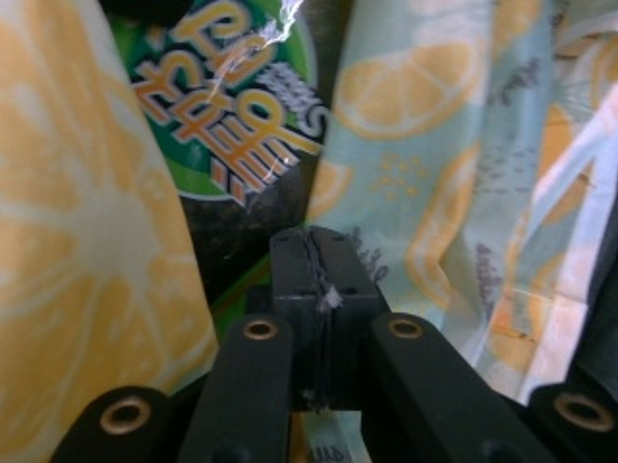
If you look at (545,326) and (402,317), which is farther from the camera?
(545,326)

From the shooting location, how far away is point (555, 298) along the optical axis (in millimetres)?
110

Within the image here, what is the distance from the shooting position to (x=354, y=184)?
118 millimetres

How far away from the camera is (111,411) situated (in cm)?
5.5

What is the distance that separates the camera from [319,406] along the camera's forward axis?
7.9 cm

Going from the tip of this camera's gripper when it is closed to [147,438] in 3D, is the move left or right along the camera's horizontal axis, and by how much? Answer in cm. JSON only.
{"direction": "left", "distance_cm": 2.0}

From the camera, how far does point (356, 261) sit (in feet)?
0.294

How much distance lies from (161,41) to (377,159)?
7.1cm

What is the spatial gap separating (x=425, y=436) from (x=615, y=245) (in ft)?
0.654

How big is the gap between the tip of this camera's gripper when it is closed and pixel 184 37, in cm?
7.3

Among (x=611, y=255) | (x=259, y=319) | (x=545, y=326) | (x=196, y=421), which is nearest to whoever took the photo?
(x=196, y=421)

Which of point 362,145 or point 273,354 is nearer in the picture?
point 273,354

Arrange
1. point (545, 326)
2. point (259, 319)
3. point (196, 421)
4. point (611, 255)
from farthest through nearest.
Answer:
point (611, 255) > point (545, 326) > point (259, 319) > point (196, 421)

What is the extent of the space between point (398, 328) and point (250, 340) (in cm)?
2.5

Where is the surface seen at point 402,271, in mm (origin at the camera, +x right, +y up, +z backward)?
(22, -9, -103)

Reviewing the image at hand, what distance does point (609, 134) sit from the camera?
4.71 inches

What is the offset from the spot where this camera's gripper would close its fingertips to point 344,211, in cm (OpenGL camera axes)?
(1.0, 1.3, 0.3)

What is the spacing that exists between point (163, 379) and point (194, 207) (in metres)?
0.060

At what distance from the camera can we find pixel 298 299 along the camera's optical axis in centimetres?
7.7

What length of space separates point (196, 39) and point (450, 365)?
0.108 m

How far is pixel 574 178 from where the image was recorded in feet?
0.392

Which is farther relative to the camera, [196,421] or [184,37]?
[184,37]

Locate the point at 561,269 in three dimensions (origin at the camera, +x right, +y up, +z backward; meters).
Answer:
(0.064, -0.010, -0.113)

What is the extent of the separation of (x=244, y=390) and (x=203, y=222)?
0.075 metres

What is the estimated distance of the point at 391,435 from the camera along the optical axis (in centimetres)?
6.7

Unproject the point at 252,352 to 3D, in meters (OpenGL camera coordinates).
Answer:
(-0.009, -0.018, -0.064)

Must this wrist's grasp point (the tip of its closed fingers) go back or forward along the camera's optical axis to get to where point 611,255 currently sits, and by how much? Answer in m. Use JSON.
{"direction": "forward", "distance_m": 0.090}
